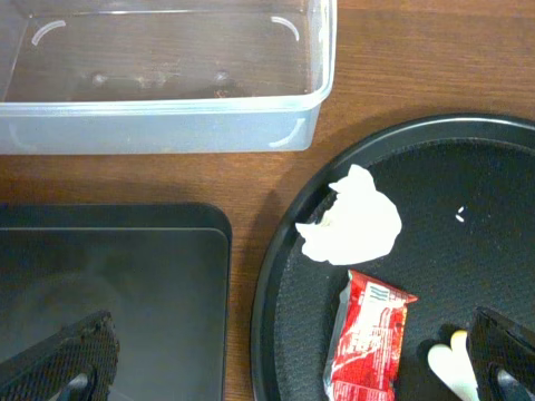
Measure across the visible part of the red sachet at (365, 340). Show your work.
True span ≈ 5.0 cm
Endpoints: (333, 333), (400, 348)
Apparent span = sqrt((400 - 333)^2 + (348 - 333)^2) = 69 px
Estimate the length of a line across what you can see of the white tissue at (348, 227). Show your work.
True span ≈ 7.2 cm
Endpoints: (313, 259), (385, 195)
Apparent span = sqrt((385 - 313)^2 + (259 - 195)^2) = 96 px
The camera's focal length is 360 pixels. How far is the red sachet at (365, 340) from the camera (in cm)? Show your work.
Distance = focal length * true span / apparent span = 360 * 5.0 / 69 = 26.1 cm
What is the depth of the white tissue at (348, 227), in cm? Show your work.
Distance = focal length * true span / apparent span = 360 * 7.2 / 96 = 27.0 cm
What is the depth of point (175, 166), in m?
0.324
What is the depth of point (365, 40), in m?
0.367
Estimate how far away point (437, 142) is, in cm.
32.2
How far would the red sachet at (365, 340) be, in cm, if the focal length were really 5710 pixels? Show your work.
Distance = focal length * true span / apparent span = 5710 * 5.0 / 69 = 413.8 cm
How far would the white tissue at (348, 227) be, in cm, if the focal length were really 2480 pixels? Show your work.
Distance = focal length * true span / apparent span = 2480 * 7.2 / 96 = 186.0 cm
